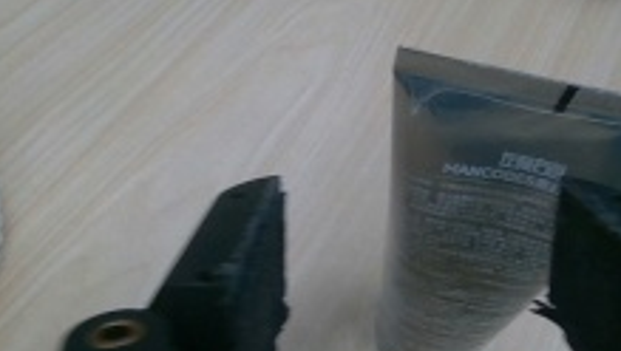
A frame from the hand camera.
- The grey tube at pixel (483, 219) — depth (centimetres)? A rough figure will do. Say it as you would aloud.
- twelve centimetres
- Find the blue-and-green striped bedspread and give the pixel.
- blue-and-green striped bedspread not found
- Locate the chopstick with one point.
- not in the image
